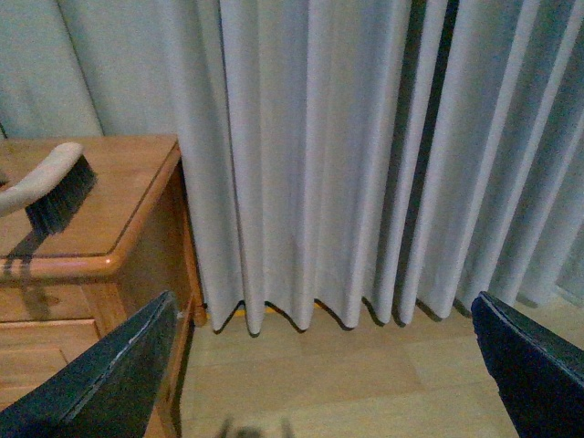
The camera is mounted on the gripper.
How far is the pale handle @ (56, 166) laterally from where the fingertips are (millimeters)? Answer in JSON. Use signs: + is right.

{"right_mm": -287}

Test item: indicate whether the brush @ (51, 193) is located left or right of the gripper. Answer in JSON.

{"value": "left"}

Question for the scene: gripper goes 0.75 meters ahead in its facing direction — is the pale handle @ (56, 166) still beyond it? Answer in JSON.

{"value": false}

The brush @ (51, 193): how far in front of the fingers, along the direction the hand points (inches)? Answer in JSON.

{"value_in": 12.0}

